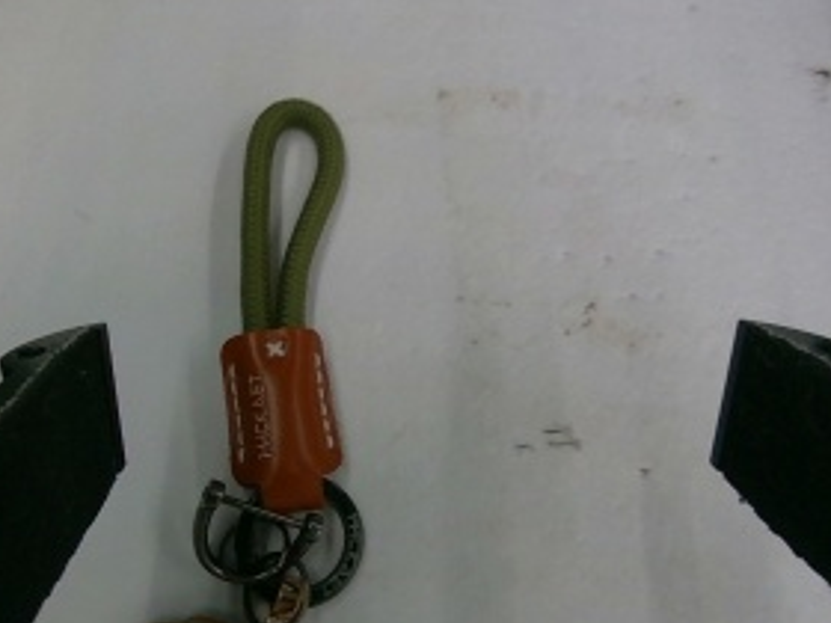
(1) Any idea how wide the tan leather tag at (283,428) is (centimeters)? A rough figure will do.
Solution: Close to 2 centimeters.
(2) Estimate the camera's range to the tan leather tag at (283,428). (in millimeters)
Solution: The camera is 139 millimeters from the tan leather tag at (283,428).
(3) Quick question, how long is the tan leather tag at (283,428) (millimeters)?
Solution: Maybe 40 millimeters.
